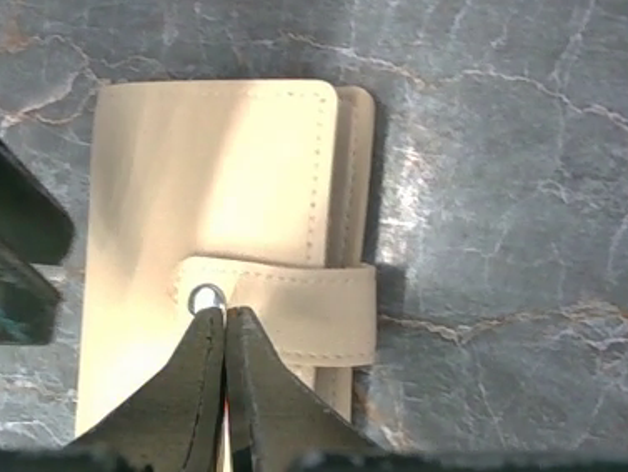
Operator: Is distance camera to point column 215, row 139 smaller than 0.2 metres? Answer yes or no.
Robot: yes
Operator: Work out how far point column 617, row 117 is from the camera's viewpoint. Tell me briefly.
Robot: Approximately 0.150 metres.
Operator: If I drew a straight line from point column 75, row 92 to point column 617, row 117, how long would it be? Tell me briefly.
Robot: The distance is about 0.148 metres.
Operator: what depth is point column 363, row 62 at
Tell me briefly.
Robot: Around 0.173 metres.
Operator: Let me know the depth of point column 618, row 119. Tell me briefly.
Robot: Its depth is about 0.150 metres.
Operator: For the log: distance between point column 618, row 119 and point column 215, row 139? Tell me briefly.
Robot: About 0.086 metres apart.
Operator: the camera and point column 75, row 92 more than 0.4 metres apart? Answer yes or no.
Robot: no
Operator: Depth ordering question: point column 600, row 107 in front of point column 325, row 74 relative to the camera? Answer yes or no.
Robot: yes
